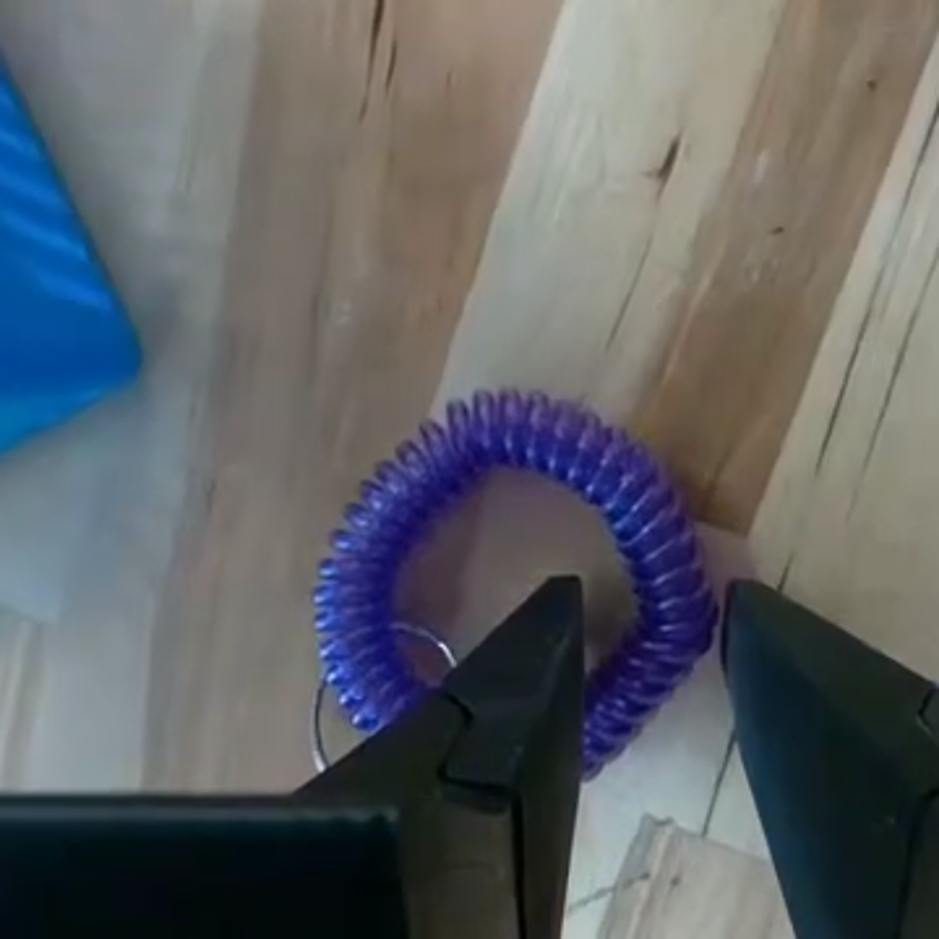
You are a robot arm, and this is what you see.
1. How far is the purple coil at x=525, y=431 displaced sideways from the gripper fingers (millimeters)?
16 mm to the left
